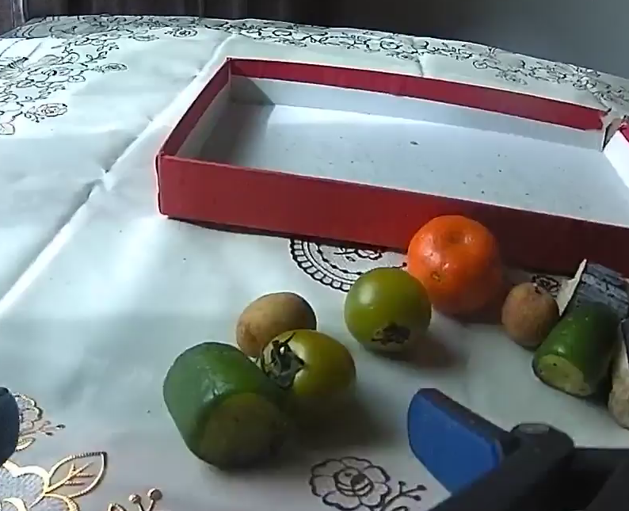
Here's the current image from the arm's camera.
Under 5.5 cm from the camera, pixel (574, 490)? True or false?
False
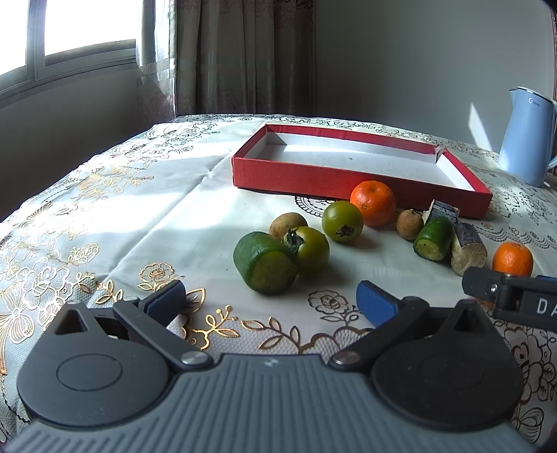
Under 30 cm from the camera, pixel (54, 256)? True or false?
True
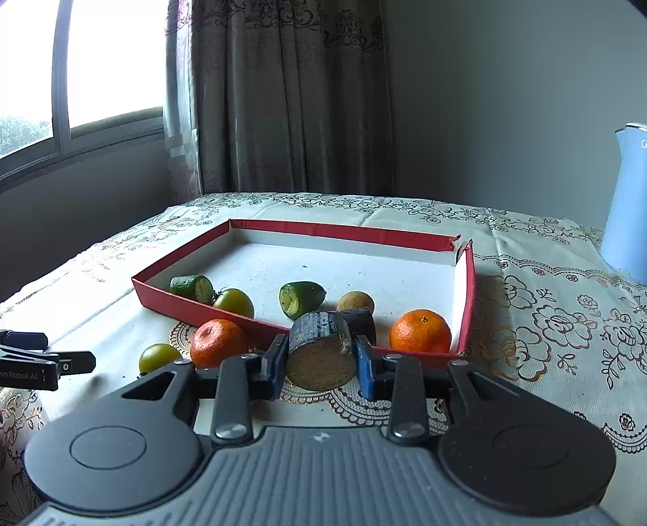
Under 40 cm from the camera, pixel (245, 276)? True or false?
True
